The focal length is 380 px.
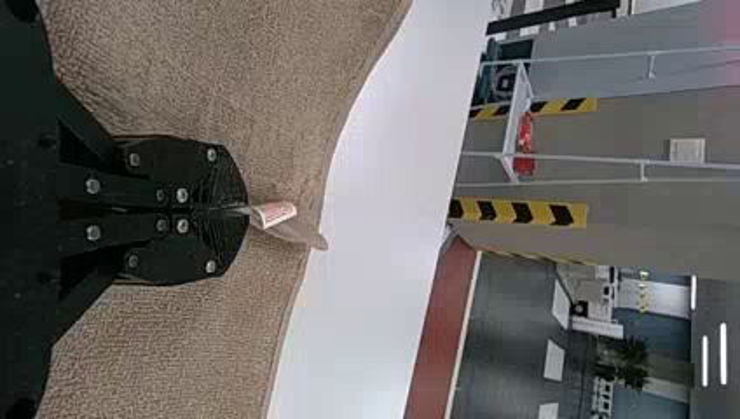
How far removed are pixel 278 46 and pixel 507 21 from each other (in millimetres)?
1941

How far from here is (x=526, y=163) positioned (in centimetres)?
183.6

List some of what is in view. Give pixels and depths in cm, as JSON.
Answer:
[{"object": "label", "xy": [278, 212], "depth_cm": 20.1}]

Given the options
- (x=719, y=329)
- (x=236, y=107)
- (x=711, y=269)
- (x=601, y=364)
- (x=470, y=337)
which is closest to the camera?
(x=236, y=107)

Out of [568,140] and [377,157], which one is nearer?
[377,157]

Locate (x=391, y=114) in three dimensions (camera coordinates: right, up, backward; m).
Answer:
(0.015, 0.085, -0.347)

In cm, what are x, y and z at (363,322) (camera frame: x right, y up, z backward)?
(-1.0, -10.0, -33.2)

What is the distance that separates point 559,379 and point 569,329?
1233 mm

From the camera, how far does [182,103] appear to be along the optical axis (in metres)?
0.19

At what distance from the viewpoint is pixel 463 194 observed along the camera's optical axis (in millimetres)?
2156

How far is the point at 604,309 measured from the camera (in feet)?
25.48

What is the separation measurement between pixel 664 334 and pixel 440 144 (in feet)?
46.16

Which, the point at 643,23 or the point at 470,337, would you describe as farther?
the point at 470,337

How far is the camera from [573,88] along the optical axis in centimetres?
205.6

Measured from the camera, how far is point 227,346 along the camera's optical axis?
21.4 cm

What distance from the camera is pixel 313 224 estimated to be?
0.25m

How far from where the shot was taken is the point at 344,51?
10.30 inches
